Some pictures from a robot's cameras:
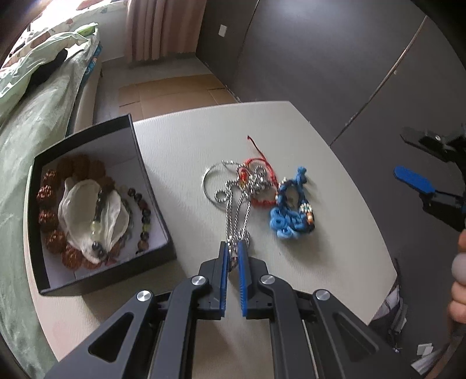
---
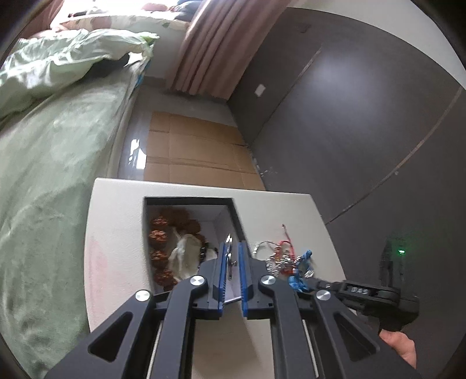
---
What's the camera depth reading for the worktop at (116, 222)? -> 188 mm
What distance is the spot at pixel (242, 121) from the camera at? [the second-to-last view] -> 231 mm
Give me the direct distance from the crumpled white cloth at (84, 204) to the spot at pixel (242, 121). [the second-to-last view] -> 212 mm
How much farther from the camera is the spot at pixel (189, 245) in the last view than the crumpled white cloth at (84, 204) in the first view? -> 85 mm
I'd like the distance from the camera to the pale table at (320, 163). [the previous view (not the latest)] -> 233 mm
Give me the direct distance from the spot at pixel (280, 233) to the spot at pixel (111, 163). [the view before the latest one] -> 181 mm
